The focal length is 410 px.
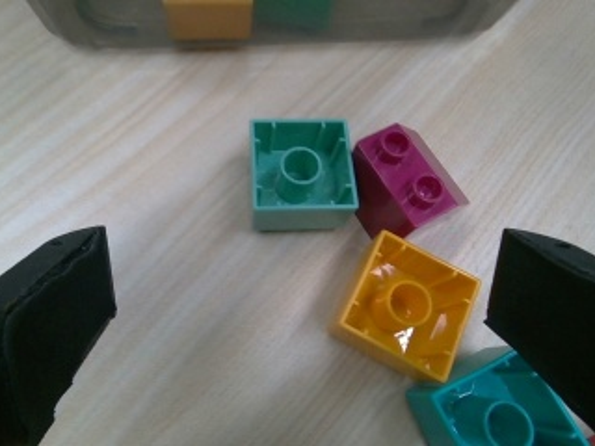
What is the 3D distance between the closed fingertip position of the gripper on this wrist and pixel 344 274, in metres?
0.03

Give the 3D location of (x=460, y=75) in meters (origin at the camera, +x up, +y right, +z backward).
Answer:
(0.063, 0.069, -0.177)

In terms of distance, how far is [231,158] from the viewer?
0.491ft

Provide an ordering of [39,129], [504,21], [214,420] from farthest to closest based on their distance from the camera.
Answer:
1. [504,21]
2. [39,129]
3. [214,420]

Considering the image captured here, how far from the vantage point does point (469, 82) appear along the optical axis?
17.7 cm

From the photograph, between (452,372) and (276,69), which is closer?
(452,372)

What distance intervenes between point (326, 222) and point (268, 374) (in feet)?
0.17

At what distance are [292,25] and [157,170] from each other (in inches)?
3.06

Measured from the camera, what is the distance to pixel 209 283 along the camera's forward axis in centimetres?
13.3

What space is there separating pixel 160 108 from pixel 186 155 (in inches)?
0.91

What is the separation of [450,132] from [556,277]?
0.10 metres

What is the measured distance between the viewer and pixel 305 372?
0.13m

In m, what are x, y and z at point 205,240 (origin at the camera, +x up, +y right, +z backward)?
(-0.006, -0.032, -0.138)

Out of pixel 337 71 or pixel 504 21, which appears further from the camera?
pixel 504 21

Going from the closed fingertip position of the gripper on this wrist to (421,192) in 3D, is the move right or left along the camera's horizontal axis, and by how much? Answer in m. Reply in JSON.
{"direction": "right", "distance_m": 0.036}

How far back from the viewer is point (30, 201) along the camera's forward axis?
0.13 meters

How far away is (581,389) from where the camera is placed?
7.4cm

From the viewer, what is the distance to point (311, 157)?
132 millimetres

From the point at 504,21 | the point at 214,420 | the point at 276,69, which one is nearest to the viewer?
the point at 214,420

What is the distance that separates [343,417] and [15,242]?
4.77 inches

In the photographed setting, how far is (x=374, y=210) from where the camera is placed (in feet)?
0.44

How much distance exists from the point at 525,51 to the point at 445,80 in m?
0.04

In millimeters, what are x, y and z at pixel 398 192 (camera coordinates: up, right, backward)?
(9, 29, -121)

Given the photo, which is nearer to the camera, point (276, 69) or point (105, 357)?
point (105, 357)

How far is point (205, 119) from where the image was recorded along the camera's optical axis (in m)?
0.15

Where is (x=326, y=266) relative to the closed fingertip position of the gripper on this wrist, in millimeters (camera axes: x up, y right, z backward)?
(-7, 10, -26)

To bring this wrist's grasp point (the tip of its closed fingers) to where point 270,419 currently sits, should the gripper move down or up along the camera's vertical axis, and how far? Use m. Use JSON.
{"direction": "down", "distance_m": 0.052}
